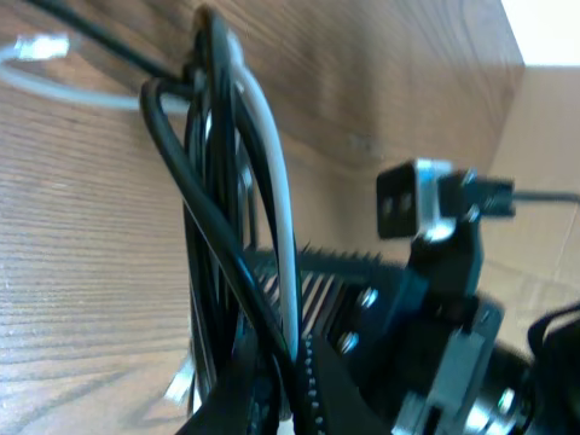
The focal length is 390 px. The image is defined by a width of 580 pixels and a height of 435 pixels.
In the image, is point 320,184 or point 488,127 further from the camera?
point 488,127

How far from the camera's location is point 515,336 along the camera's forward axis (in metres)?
0.77

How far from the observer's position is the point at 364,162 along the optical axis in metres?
0.45

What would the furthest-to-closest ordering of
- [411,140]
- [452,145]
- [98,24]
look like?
[452,145] > [411,140] > [98,24]

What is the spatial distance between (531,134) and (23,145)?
0.87m

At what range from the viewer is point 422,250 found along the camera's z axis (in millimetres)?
202

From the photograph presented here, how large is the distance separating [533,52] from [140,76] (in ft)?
2.63

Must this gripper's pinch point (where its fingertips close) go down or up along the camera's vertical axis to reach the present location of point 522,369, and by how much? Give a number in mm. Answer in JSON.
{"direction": "down", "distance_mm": 38}

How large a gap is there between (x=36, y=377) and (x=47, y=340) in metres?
0.03

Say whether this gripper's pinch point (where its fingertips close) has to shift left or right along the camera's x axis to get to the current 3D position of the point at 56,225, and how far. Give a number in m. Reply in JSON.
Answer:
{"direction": "left", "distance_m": 0.131}

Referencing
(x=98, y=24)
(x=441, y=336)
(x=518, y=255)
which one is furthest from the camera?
(x=518, y=255)

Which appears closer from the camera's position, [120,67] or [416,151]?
[120,67]

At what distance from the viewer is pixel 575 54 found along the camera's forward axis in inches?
28.64

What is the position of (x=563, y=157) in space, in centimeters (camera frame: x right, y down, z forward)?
(52.4, -11.4, 74.9)

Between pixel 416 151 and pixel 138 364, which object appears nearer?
pixel 138 364

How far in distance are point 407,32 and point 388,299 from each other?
374mm

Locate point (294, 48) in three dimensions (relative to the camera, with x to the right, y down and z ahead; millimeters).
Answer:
(3, -137, 318)

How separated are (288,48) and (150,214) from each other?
0.553ft

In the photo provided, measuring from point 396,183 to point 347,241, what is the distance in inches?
10.36

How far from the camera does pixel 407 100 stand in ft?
1.58

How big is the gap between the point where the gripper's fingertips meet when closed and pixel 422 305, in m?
0.10

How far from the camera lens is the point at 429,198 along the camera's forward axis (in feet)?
0.64

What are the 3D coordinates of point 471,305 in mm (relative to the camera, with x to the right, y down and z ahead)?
(72, 35, 156)

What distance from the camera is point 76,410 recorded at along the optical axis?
262mm

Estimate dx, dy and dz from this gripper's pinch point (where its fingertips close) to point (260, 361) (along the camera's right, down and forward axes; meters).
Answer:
(-0.005, -0.003, -0.011)

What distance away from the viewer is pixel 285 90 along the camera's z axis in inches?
12.73

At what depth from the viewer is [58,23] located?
19.4 centimetres
